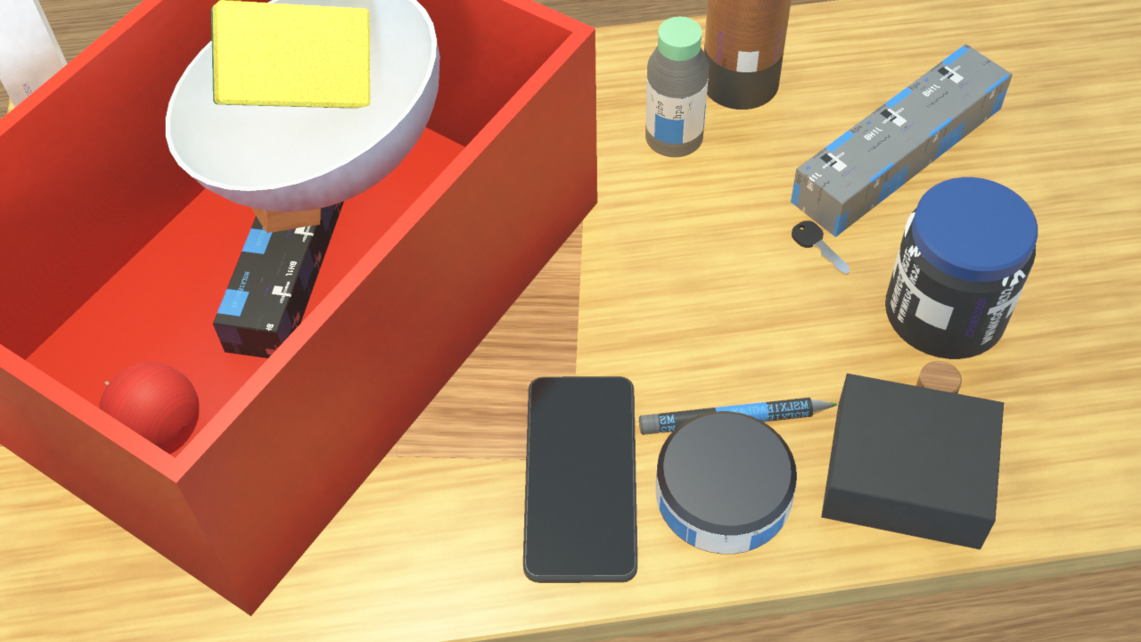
Euclidean the box at 899,139–the marker at 751,409 ... 24.0cm
Euclidean distance the phone at 580,481 to the spot at 386,393 ... 13.3cm
the box at 899,139 compared to the spot at 953,287, nearer ... the spot at 953,287
range the spot at 1081,146 to the spot at 953,287 ... 24.7cm
distance camera to the marker at 751,409 ... 86.9cm
farthest of the spot at 123,465 and the phone at 580,481 ... the phone at 580,481
the spot at 386,393 depth estimate ... 83.0cm
